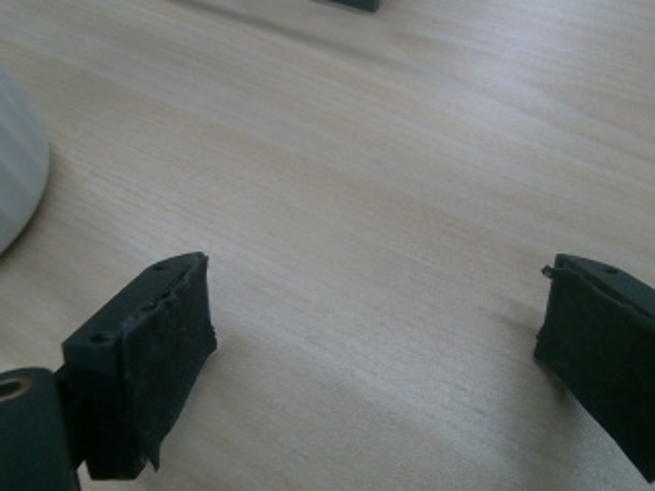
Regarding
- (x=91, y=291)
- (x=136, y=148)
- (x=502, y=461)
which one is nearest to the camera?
(x=502, y=461)

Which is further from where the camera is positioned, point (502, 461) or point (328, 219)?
point (328, 219)

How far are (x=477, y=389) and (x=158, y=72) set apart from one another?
5.69 inches

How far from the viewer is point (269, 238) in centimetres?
12.1

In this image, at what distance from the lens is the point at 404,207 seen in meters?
0.124

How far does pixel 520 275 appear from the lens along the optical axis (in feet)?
0.367

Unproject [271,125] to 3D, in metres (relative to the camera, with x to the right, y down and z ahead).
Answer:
(-0.018, -0.038, 0.142)

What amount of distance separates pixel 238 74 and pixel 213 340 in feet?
0.315

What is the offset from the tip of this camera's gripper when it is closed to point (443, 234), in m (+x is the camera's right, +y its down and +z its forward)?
(0.020, -0.009, 0.007)

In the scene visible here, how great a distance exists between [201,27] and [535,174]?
13.2 cm

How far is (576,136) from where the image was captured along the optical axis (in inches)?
5.30

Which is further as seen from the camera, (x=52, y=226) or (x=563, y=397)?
(x=52, y=226)

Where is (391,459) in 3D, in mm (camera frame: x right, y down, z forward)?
(13, 44, 92)

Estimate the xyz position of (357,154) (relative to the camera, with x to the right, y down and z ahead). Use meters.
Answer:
(0.009, -0.028, 0.134)

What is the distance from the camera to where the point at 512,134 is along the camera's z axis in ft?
0.446

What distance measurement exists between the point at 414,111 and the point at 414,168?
24 millimetres

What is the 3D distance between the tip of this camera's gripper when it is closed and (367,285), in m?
0.004

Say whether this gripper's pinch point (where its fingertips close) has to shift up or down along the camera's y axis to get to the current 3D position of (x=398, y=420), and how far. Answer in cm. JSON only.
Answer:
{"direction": "down", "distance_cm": 3.1}

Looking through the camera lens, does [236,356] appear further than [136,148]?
No

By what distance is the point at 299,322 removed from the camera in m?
0.108

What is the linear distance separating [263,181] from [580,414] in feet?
0.324

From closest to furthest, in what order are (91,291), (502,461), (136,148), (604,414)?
1. (604,414)
2. (502,461)
3. (91,291)
4. (136,148)

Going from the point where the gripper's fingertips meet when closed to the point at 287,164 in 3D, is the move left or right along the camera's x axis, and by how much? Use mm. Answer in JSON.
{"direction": "left", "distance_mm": 23}

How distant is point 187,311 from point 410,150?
0.278 ft

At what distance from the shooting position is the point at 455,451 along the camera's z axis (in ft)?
0.303

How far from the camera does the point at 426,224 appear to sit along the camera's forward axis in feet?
0.396

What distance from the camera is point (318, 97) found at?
0.485 ft
